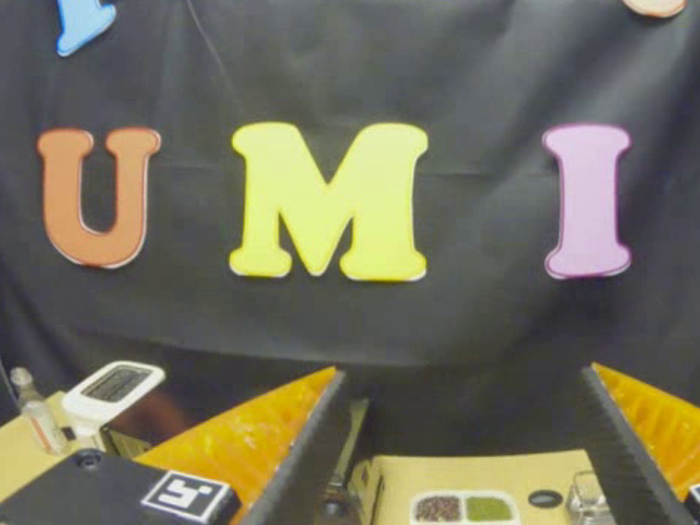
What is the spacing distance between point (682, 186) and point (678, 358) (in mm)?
391

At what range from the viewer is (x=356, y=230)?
0.817m

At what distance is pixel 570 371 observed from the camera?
2.604ft

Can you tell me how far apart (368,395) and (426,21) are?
772 mm

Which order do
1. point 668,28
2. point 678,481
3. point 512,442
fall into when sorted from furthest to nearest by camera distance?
1. point 512,442
2. point 668,28
3. point 678,481

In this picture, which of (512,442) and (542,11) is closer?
(542,11)

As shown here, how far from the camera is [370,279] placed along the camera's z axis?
2.704 ft

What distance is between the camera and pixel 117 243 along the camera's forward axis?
0.868 m

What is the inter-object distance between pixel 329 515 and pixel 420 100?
28.63 inches

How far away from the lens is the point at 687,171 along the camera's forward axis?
26.97 inches

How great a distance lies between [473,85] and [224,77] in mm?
456

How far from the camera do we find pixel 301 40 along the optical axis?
766 mm

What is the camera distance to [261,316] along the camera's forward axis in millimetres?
858

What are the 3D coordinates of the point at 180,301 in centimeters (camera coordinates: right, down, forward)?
(-32.8, 9.4, 87.0)

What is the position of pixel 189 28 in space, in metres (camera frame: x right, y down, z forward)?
(-0.344, -0.487, 0.784)

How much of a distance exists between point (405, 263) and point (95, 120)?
70.1 cm

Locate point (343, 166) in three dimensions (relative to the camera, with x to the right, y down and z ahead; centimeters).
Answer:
(-1.4, -18.5, 80.6)

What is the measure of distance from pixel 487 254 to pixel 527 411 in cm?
36.1

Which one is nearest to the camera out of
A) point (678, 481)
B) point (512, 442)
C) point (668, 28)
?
point (678, 481)

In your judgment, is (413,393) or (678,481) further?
(413,393)

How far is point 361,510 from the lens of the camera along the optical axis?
514 mm

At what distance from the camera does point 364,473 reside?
59.8 centimetres
